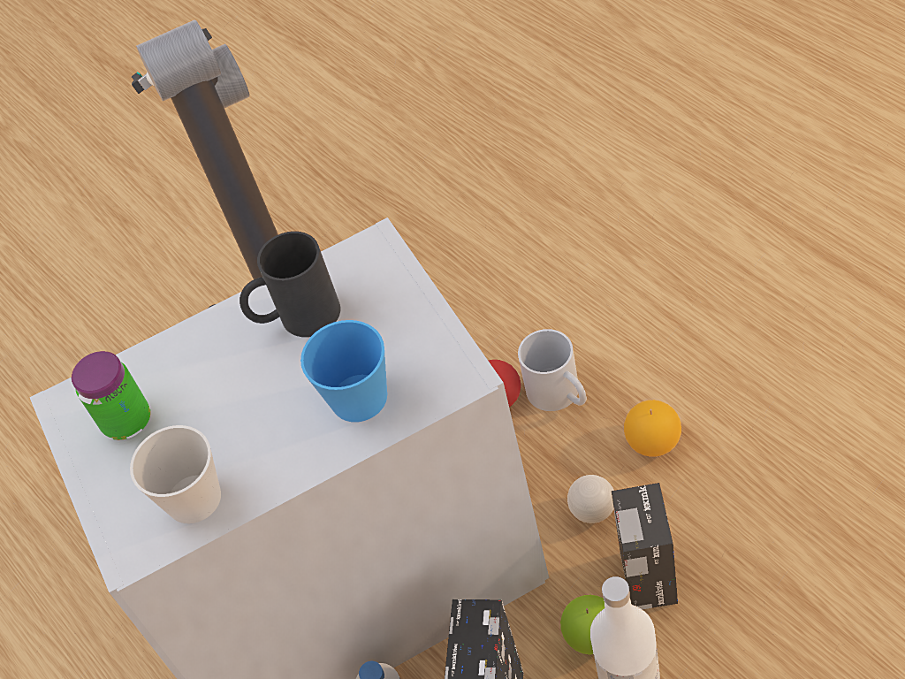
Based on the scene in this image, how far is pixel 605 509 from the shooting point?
192.7 centimetres

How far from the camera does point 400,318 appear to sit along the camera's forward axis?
163.6cm

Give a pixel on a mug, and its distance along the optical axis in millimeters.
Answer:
(547, 358), 2114 millimeters

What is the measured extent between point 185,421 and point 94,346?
772mm

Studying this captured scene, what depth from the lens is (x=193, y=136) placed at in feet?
6.30

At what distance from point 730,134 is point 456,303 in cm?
55.2

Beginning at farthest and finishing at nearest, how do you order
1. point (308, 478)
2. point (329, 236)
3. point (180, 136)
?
point (180, 136), point (329, 236), point (308, 478)

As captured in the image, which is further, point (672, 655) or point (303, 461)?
point (672, 655)

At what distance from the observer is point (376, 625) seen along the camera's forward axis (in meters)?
1.79

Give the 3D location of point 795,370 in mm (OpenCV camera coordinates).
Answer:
(501, 46, 2063)

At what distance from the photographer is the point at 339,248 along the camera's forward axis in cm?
171.6

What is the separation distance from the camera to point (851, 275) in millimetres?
2149

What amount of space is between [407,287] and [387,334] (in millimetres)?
70

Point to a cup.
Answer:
(346, 365)

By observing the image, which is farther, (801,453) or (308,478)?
(801,453)

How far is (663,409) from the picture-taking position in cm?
197.6

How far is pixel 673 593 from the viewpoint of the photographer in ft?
6.07

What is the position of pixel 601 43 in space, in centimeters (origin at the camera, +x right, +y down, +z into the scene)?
(26.8, -53.2, 254.3)

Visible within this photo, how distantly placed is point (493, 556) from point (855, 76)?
44.23 inches
